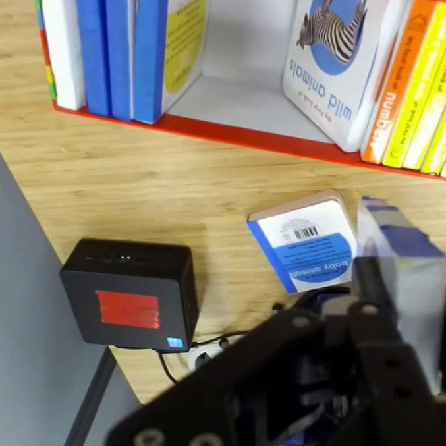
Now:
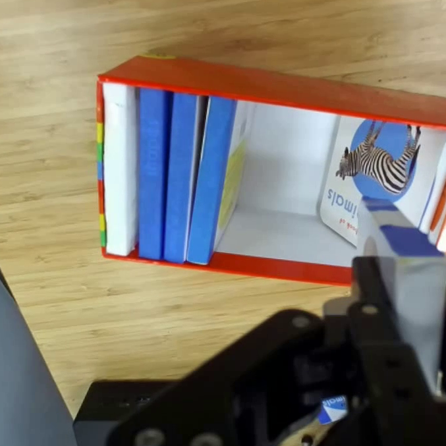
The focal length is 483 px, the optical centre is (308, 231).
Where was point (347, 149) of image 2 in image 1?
[306, 16]
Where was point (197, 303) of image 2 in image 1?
[170, 171]
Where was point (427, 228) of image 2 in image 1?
[371, 101]
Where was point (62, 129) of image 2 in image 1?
out of view
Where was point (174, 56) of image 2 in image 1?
out of view
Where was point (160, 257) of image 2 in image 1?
[108, 114]
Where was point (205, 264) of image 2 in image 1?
[152, 123]
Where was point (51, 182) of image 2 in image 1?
[20, 38]
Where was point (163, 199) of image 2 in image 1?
[105, 53]
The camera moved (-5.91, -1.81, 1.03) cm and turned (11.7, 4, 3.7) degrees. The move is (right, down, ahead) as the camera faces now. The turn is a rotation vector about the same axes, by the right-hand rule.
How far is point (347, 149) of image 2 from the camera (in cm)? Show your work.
Same point in image 1: (306, 16)
Lens distortion: small
Corrected for the turn = (306, 16) rotated by (-11.7, -4, -3.7) degrees = (263, 127)
Disparity in x = 263 − 347 = -84 px
Pixels from centre = 263 − 308 = -45 px
Depth = (focal length × move right − pixels from centre × move ahead) / disparity = (483 × (-5.91) − (-45) × 1.03) / (-84) = (-2854.53 − (-46.35)) / (-84) = -2808.18 / (-84) = 33.4 cm
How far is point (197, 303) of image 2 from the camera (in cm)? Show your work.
Same point in image 1: (170, 171)
Lens distortion: small
Corrected for the turn = (170, 171) rotated by (-11.7, -4, -3.7) degrees = (133, 280)
Disparity in x = 133 − 197 = -64 px
Pixels from centre = 133 − 308 = -175 px
Depth = (focal length × move right − pixels from centre × move ahead) / disparity = (483 × (-5.91) − (-175) × 1.03) / (-64) = (-2854.53 − (-180.25)) / (-64) = -2674.28 / (-64) = 41.8 cm
